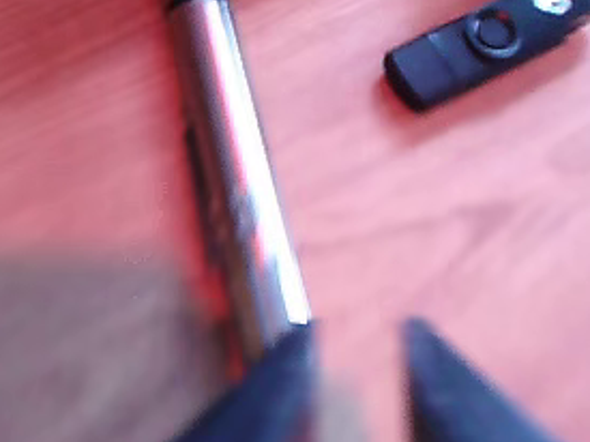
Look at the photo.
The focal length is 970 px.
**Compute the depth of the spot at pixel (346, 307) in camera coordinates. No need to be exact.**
23 centimetres

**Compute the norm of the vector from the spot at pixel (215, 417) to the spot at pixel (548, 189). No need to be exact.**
17 centimetres

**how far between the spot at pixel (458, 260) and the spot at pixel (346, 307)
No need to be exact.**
3 centimetres

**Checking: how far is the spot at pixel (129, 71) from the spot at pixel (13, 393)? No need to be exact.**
8 centimetres

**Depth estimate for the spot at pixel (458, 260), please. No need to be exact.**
24 centimetres

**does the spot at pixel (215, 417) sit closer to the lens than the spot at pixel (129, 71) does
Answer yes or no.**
yes

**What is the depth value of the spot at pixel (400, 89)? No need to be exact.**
25 centimetres

